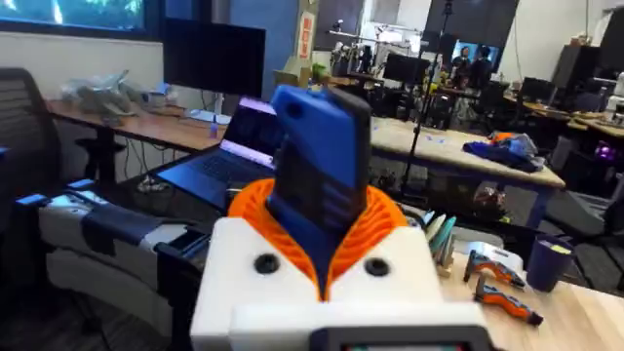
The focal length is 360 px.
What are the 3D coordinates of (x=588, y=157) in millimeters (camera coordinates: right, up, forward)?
(3247, 152, 4251)

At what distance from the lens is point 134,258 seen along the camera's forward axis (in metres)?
0.41

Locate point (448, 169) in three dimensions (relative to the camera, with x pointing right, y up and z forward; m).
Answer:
(0.797, 0.006, 2.142)

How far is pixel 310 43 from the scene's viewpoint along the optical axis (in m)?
3.55

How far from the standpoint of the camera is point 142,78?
2.79m

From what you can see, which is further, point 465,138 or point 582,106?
point 582,106

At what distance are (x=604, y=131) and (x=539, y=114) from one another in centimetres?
138.2

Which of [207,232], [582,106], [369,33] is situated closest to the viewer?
[207,232]

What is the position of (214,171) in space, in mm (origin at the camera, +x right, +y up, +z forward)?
(-307, -3, 1073)

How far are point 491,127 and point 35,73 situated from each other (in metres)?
5.90

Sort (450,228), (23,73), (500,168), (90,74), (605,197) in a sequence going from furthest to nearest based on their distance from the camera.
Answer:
(605,197), (90,74), (500,168), (23,73), (450,228)

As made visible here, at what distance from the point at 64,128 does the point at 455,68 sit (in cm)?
522.3

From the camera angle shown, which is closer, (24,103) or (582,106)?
(24,103)

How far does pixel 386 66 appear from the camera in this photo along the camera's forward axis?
543.2 cm

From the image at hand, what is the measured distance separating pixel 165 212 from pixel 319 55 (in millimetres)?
3813

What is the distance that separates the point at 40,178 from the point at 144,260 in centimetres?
183.7

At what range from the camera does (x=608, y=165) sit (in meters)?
4.15

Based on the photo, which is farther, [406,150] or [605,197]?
[605,197]

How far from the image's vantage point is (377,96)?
141.28 inches

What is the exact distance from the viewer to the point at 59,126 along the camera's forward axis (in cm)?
204.4

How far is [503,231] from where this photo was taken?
1.99 metres

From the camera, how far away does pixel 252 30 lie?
181.8 cm

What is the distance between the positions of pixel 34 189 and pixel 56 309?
0.60m
